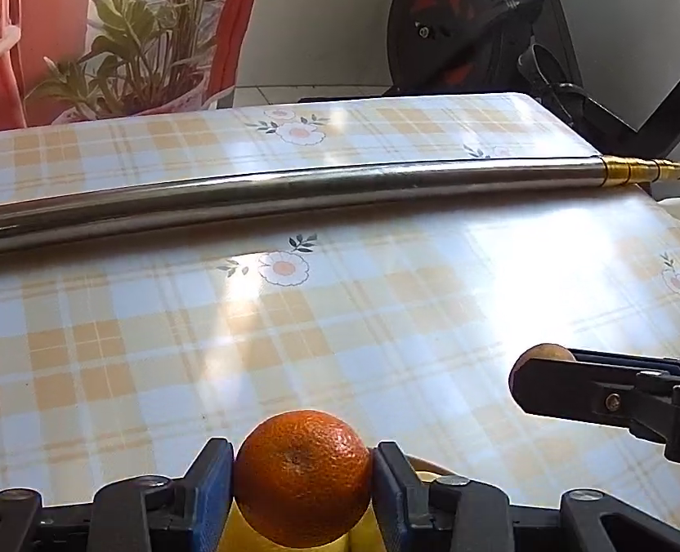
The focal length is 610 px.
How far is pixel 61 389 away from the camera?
0.817 ft

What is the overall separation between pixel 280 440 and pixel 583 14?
1.411 meters

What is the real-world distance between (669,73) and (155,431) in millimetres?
1311

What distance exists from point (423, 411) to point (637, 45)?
1241mm

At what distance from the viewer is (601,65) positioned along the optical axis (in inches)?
50.34

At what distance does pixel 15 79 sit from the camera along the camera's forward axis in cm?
62.5

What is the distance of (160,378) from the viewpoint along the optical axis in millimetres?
267

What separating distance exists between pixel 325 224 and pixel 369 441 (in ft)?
0.499

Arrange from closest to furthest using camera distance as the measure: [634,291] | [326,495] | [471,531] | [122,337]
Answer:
[471,531]
[326,495]
[122,337]
[634,291]

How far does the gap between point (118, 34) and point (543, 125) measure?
1.792 ft

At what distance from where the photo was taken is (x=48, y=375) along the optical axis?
25.2cm

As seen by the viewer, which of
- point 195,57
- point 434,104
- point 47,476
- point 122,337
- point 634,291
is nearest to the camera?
point 47,476

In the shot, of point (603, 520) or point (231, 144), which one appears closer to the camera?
point (603, 520)

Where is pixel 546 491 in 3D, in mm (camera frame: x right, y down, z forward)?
(101, 102, 270)

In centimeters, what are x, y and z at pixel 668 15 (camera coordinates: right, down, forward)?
(71.6, -56.8, 110.0)

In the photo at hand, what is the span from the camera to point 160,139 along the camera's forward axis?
413mm

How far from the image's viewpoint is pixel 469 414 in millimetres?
294

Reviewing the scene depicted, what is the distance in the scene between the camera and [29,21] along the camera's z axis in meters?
0.599

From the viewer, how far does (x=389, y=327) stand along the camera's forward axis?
0.323 m

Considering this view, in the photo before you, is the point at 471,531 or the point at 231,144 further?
the point at 231,144

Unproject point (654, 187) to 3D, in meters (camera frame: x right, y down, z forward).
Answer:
(0.321, -0.093, 0.561)

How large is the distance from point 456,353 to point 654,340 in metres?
0.157

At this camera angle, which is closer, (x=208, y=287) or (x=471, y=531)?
(x=471, y=531)
